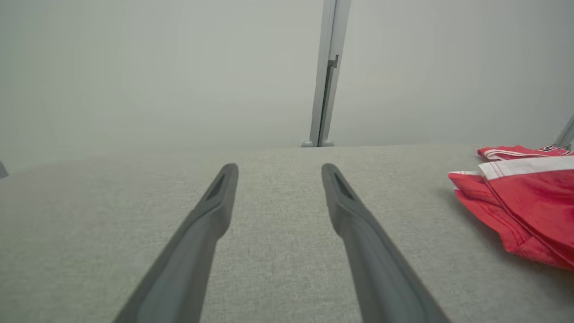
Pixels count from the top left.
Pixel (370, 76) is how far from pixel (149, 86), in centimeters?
Around 61.5 centimeters.
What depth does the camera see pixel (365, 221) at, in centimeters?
The camera is 7.3 centimeters from pixel (365, 221).
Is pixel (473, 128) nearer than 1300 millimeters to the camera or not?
yes
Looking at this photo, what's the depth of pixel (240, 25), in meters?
It's roughly 0.540 meters from the lens.
